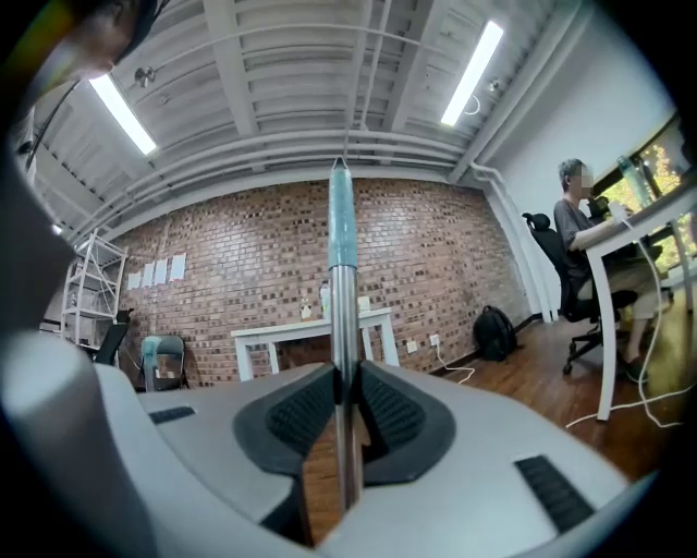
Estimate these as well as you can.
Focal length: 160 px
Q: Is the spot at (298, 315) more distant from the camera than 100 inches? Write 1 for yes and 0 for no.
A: 0
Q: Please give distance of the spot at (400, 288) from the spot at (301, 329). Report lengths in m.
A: About 1.048 meters apart.
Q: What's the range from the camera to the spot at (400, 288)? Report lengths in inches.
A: It's 58.8 inches away.
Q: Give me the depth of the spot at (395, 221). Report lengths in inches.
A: It's about 67.8 inches away.
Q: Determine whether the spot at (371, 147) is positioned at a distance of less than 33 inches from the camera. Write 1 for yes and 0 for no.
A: 0
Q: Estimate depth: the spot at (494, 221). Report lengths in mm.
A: Roughly 2045 millimeters from the viewpoint.
